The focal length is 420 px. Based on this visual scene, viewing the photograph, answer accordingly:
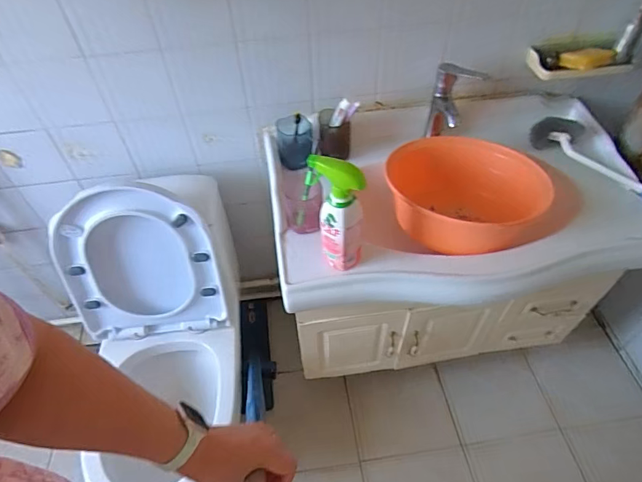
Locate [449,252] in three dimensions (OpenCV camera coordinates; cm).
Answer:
(25.2, 2.2, 83.4)

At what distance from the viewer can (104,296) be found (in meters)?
0.99

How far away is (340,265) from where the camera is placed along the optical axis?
0.80 m

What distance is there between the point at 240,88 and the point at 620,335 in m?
1.35

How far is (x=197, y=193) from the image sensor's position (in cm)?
113.8

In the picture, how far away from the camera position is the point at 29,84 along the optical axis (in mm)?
868

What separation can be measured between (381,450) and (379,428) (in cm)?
6.1

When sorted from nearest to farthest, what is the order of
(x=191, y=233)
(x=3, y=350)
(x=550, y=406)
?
1. (x=3, y=350)
2. (x=191, y=233)
3. (x=550, y=406)

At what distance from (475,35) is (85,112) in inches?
35.88

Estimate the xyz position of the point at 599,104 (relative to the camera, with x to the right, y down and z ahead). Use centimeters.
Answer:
(73.0, -35.9, 111.3)

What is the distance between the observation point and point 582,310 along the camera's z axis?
42.06 inches

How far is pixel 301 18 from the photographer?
87.9 centimetres

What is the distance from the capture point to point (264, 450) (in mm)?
490

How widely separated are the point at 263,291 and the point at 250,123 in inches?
25.47

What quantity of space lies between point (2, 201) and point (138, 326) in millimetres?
453

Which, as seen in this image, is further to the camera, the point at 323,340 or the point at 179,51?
the point at 323,340

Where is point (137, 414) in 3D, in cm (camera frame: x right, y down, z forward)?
(-17.9, 16.9, 41.3)

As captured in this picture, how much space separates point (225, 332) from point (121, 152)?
1.680 ft

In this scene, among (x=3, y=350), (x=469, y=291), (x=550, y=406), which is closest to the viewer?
(x=3, y=350)

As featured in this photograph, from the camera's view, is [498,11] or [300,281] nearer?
[300,281]

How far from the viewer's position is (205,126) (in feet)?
3.31

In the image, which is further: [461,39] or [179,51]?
[461,39]

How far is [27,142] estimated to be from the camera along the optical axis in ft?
3.15
